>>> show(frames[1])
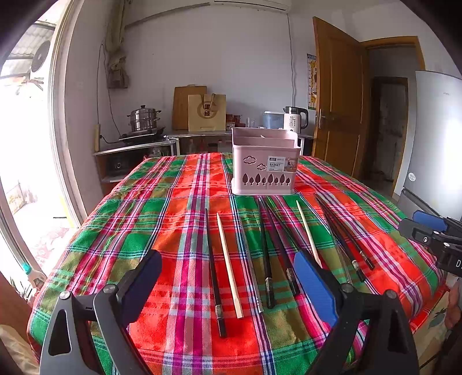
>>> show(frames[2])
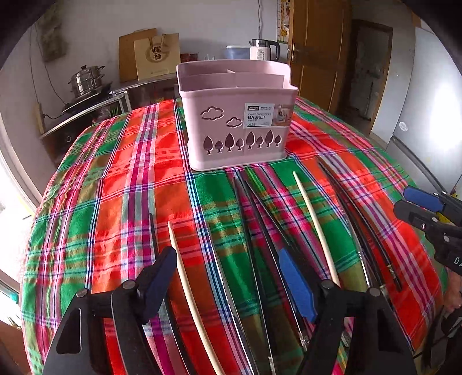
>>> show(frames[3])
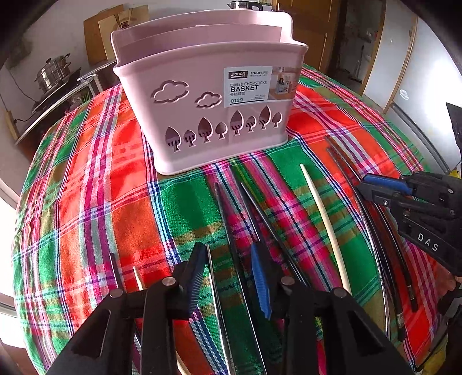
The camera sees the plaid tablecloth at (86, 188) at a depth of 15.3 centimeters.
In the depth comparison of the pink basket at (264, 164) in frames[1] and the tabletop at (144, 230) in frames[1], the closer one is the tabletop.
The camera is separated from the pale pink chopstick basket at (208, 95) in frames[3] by 11.1 centimeters.
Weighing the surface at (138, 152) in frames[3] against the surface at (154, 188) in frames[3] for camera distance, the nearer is the surface at (154, 188) in frames[3].
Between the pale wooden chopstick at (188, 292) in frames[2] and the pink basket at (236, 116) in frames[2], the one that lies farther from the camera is the pink basket.
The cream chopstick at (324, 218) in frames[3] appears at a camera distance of 13.3 centimeters.
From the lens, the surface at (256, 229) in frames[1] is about 28.4 centimeters away.
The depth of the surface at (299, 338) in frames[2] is 10.5 centimeters.
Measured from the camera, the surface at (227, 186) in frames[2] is 21.5 centimeters away.
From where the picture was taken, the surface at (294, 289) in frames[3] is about 7.1 centimeters away.
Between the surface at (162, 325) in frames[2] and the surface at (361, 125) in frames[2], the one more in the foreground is the surface at (162, 325) in frames[2].
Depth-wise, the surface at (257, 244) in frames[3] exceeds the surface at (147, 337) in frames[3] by 6.4 centimeters.
